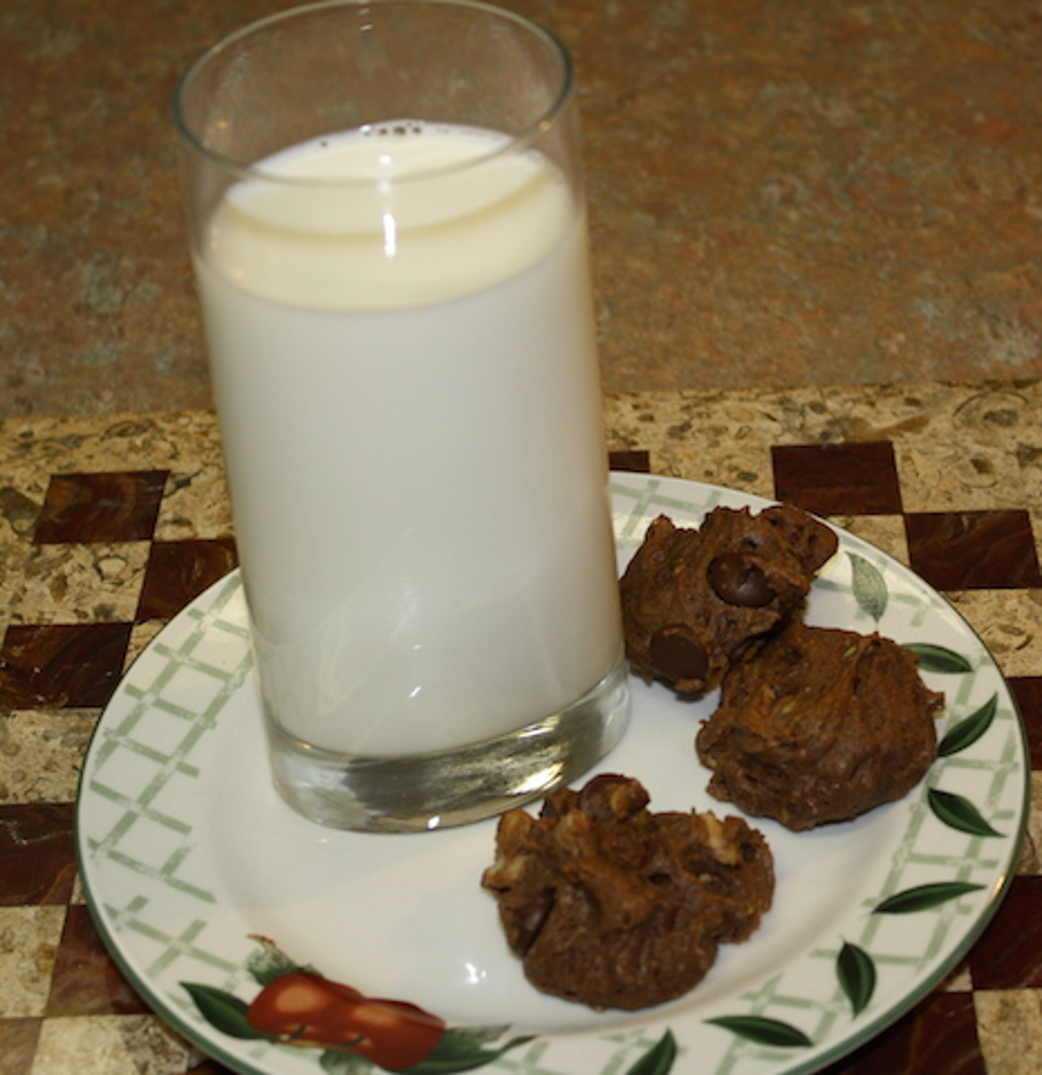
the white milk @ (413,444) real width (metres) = 0.066
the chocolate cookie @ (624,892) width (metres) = 0.052
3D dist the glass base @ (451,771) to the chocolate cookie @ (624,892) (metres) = 0.058
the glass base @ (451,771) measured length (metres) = 0.066
